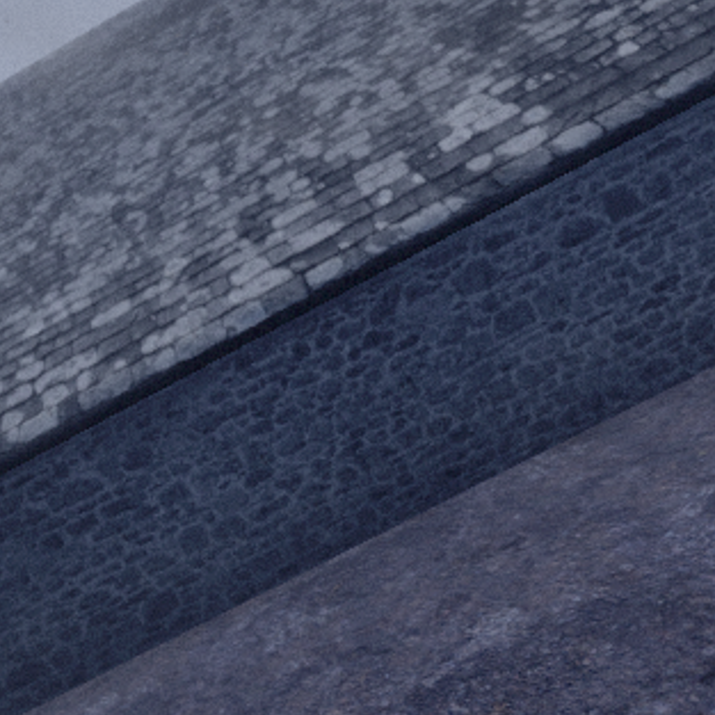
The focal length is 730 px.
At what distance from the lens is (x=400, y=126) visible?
9409 millimetres

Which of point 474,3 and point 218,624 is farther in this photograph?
point 474,3

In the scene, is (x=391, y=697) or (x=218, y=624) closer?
(x=391, y=697)

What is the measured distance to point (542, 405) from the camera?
338 inches

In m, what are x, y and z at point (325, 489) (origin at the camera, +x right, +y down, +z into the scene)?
(-0.40, 1.59, 8.45)

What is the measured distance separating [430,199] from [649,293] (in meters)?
2.68

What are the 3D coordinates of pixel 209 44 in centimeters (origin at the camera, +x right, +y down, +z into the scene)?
(-245, -498, 1224)

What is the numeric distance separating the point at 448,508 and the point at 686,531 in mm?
3142

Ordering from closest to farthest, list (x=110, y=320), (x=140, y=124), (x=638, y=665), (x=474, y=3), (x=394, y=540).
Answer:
(x=638, y=665) < (x=394, y=540) < (x=110, y=320) < (x=474, y=3) < (x=140, y=124)

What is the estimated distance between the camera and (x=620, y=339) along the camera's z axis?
28.2 ft

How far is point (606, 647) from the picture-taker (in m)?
4.58

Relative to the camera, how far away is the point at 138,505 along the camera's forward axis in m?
8.30

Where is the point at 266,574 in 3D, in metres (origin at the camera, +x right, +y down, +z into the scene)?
(-1.11, 2.62, 8.47)

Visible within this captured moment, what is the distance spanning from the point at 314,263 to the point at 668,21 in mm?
4934

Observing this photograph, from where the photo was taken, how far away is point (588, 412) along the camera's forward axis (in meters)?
8.63

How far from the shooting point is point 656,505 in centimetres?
608

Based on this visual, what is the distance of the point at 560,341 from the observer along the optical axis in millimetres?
8543

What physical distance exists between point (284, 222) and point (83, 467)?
3.76 m

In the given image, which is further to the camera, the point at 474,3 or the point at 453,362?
the point at 474,3

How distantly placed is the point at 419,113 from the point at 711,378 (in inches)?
183

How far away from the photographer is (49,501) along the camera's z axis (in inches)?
324

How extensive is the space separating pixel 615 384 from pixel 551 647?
4.42 meters

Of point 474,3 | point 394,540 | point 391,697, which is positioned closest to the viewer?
point 391,697
